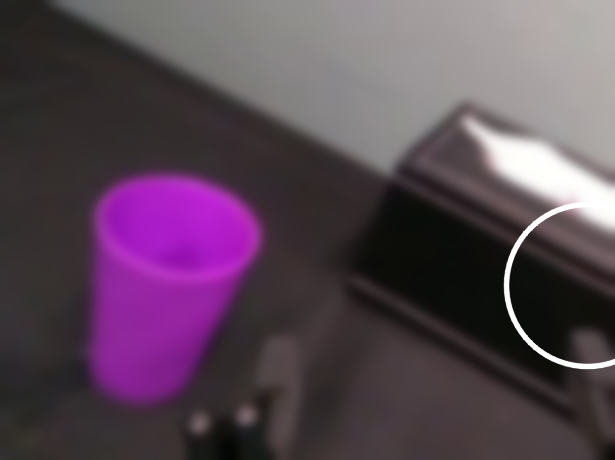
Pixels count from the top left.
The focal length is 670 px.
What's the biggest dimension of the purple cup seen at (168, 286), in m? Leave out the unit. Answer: 0.094
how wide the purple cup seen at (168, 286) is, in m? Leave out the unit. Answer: 0.057
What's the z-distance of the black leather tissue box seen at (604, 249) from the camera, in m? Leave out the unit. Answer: 0.343
